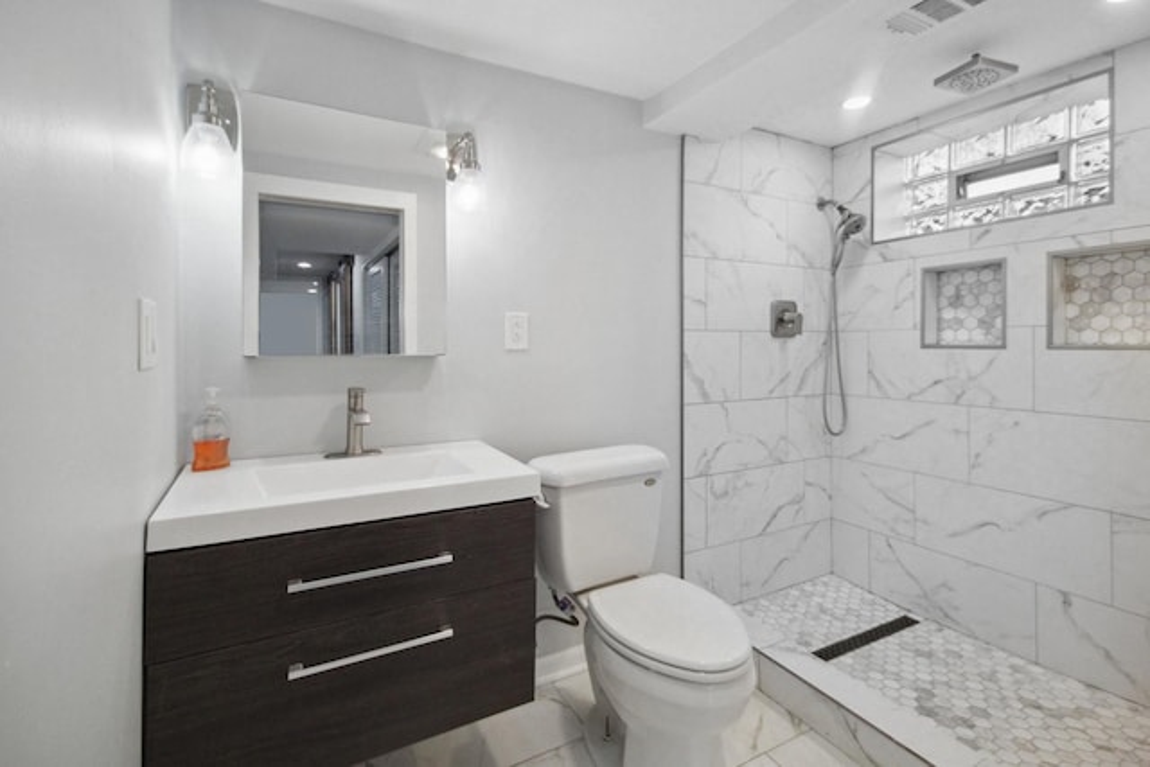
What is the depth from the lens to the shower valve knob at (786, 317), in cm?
257.0
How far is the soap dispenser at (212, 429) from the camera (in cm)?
149.0
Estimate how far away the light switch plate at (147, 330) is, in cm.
103.0
